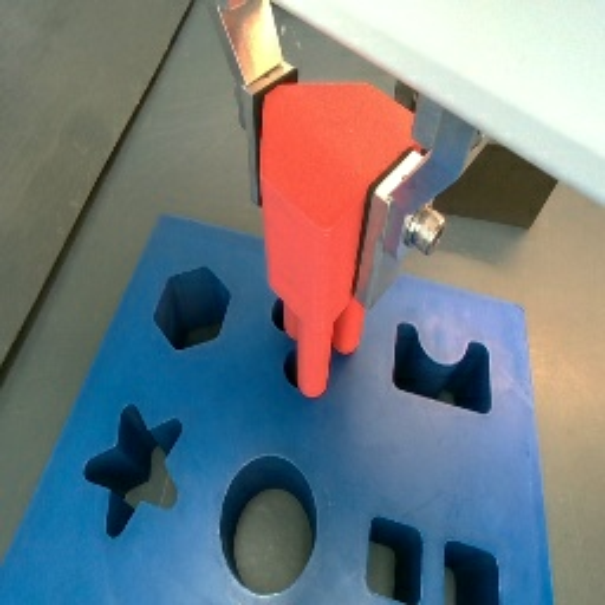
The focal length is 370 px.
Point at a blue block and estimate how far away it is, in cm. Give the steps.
Location: (421, 445)
Edge pixels: (74, 411), (532, 411)
Apparent span = 532 - 74 = 458 px
Physical span: about 23.0 cm
Depth = focal length * physical span / apparent span = 370 * 23.0 / 458 = 18.6 cm
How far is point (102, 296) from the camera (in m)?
0.270
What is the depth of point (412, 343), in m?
0.209
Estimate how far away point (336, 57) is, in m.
0.405
